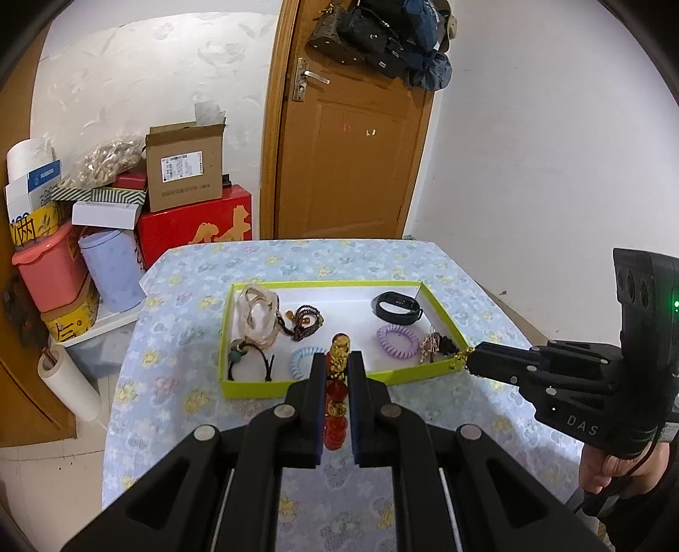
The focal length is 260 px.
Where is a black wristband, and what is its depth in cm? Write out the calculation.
Position in the image: (390, 297)
Edge pixels: (372, 300), (420, 316)
Size in the image = √((420 - 372)² + (316 - 300)²) = 51 px
True size ≈ 7.3 cm
Distance from the camera = focal length · true size / size in the image = 260 · 7.3 / 51 = 37.2 cm
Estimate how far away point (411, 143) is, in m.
1.214
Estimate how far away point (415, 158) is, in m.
1.290
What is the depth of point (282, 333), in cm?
30.6
